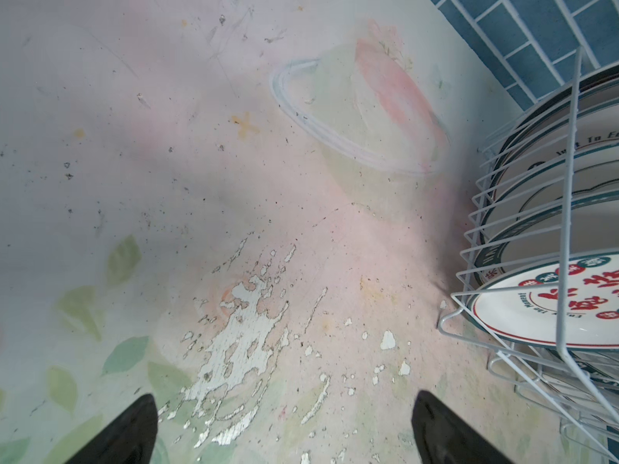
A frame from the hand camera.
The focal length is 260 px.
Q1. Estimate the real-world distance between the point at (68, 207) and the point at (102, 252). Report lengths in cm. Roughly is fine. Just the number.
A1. 3

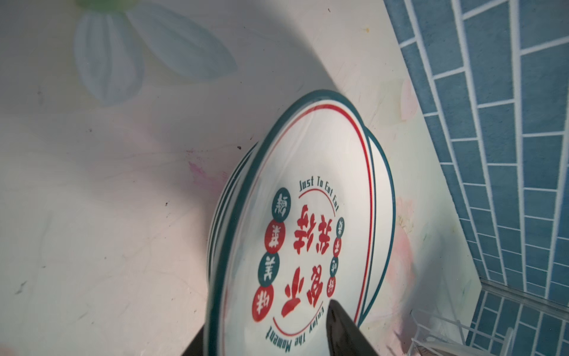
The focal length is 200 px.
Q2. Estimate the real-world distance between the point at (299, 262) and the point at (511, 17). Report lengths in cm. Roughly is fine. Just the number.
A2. 32

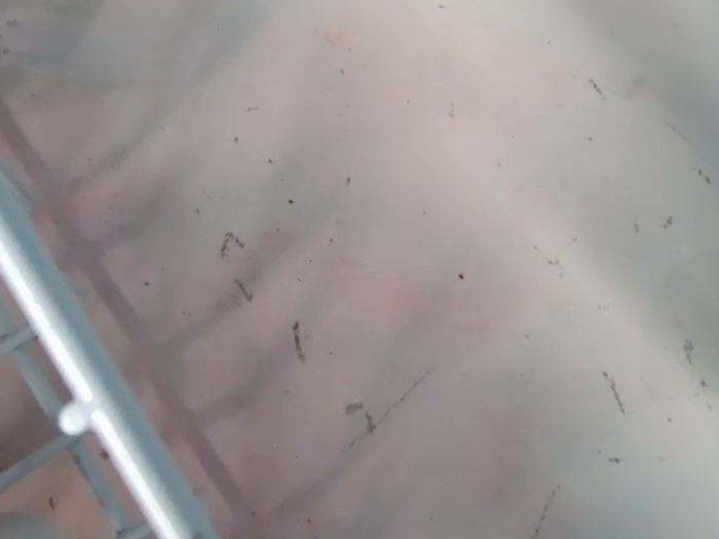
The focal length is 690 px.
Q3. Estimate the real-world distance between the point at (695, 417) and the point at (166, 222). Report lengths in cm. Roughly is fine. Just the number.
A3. 15

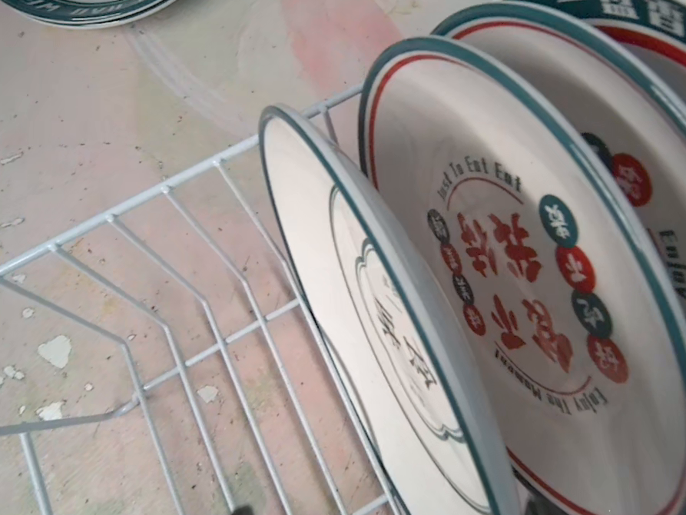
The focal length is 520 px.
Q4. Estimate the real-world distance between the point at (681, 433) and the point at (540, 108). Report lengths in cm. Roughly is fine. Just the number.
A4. 10

